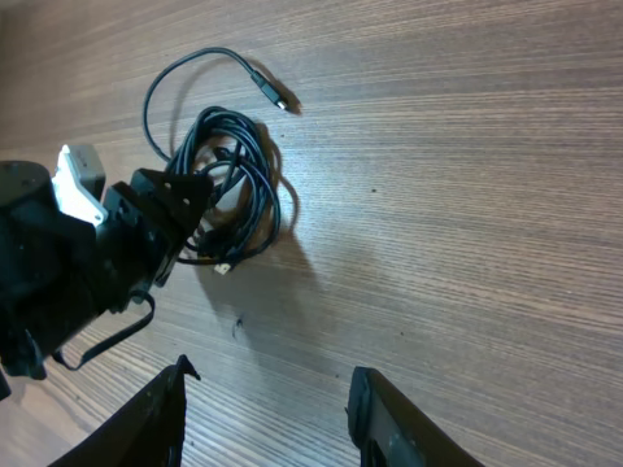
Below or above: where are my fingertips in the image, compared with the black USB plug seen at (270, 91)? below
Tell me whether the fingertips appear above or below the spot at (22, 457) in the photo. above
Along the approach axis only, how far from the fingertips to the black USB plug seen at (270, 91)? 34.4 cm
